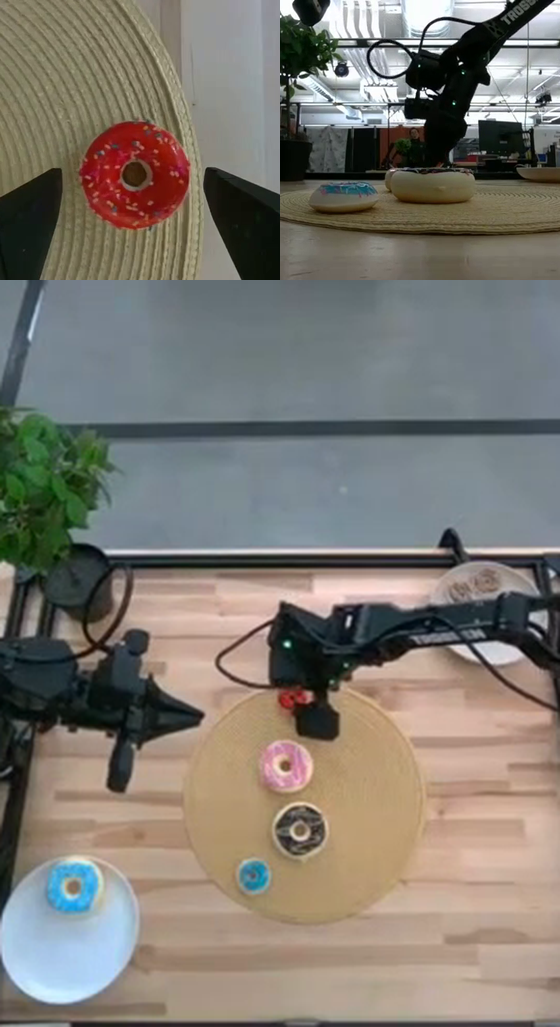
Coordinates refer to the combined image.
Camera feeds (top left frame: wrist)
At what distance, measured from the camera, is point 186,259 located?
12.7cm

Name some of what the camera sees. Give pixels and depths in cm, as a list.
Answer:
- red sprinkled donut (135, 174): 11.5 cm

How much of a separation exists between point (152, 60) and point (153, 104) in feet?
0.077

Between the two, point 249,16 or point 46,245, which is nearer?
point 46,245

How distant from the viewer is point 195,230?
13.0 centimetres

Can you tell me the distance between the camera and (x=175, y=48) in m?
0.135

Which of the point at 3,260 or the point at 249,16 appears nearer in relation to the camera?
the point at 3,260

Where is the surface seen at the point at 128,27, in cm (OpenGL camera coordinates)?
(-0.6, 5.9, -13.2)

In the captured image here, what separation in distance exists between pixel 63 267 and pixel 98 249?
19 millimetres

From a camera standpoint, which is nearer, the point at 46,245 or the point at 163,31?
the point at 46,245

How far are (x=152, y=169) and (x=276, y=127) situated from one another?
0.074m

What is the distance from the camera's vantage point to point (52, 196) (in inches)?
3.48

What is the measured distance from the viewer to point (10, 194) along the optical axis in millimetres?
75

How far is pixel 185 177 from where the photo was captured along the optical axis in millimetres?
112

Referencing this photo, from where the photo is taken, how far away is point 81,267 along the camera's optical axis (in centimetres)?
12.2

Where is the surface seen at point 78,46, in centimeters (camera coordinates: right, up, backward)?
(-3.2, 4.8, -12.6)

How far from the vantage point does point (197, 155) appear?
13.2 centimetres

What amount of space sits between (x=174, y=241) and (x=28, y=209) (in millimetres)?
82
